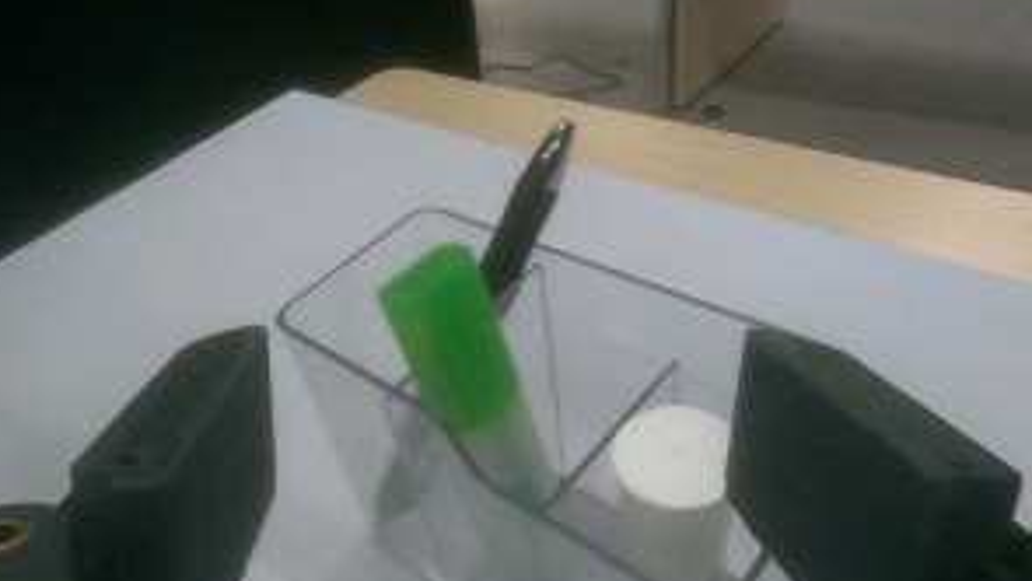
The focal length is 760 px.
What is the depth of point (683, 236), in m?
0.359
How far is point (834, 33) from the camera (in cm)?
200.5
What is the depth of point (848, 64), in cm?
186.5
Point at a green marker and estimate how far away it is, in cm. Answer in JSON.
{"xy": [435, 299], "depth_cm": 16.8}
